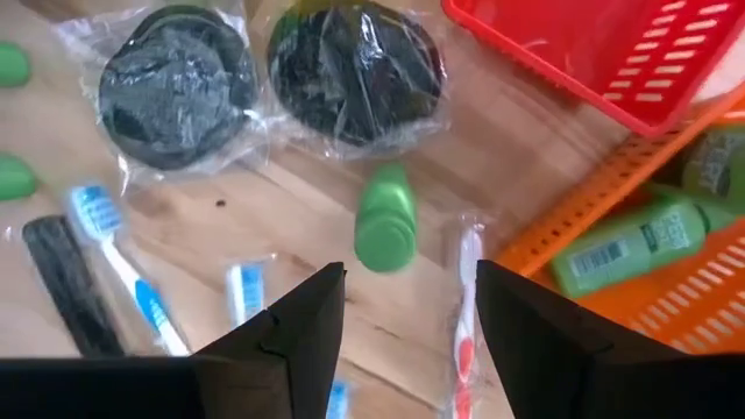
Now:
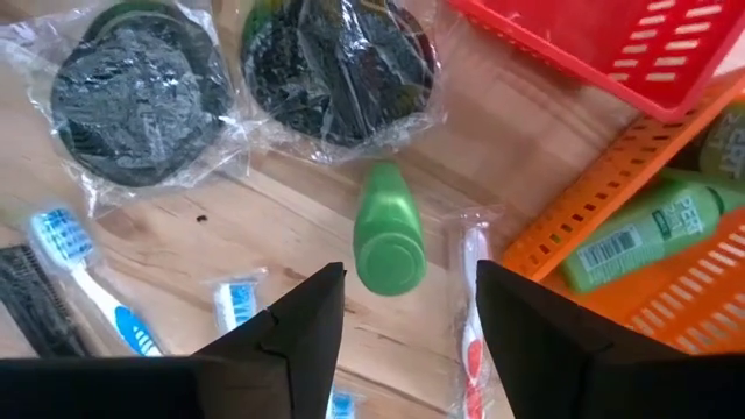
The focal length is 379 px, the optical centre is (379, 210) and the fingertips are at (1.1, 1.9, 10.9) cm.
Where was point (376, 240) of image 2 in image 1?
[375, 222]
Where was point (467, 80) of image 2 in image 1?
[472, 92]
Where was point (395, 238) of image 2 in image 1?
[392, 222]
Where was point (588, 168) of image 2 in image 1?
[582, 180]
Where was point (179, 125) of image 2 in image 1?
[209, 116]
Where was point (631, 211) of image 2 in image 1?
[622, 224]
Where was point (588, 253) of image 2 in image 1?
[578, 260]
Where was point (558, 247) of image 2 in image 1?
[546, 249]
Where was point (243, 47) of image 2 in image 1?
[271, 50]
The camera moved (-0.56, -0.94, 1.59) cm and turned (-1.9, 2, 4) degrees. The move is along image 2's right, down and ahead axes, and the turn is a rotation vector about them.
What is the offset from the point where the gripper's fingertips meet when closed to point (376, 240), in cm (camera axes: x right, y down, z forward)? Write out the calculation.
Match in image 1: (375, 222)
Lens distortion: small
With the camera's turn undone = (375, 222) rotated by (1.9, -2, -4) degrees = (362, 210)
Parallax in y = 210 - 240 = -30 px
Pixels from centre = 210 - 210 = 0 px
Depth = (focal length * move down - pixels from centre * move ahead) / parallax = (379 * (-0.94) - 0 * 1.59) / (-30) = (-356.26 - 0) / (-30) = -356.26 / (-30) = 11.9 cm
Right of the camera = (x - centre x) * depth / focal length = (376 - 379) * 11.9 / 379 = -0.1 cm
Down from the camera = (y - centre y) * depth / focal length = (240 - 210) * 11.9 / 379 = 0.9 cm
From the fingertips = (right, down, depth) - fingertips = (-0.1, 0.9, 11.9) - (1.1, 1.9, 10.9) = (-1.2, -1.0, 1.0) cm
Would closing now pinch that exact spot? maybe
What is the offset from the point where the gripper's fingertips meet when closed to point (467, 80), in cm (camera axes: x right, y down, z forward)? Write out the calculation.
Match in image 1: (472, 92)
Lens distortion: small
With the camera's turn undone = (472, 92) rotated by (1.9, -2, -4) degrees = (450, 73)
Parallax in x = 450 - 467 = -17 px
Pixels from centre = 450 - 379 = 71 px
Depth = (focal length * move right - pixels from centre * move ahead) / parallax = (379 * (-0.56) - 71 * 1.59) / (-17) = (-212.24 - 112.89) / (-17) = -325.13 / (-17) = 19.1 cm
Right of the camera = (x - centre x) * depth / focal length = (467 - 379) * 19.1 / 379 = 4.4 cm
Down from the camera = (y - centre y) * depth / focal length = (80 - 210) * 19.1 / 379 = -6.6 cm
From the fingertips = (right, down, depth) - fingertips = (4.4, -6.6, 19.1) - (1.1, 1.9, 10.9) = (3.3, -8.5, 8.2) cm
Would closing now pinch that exact spot? no
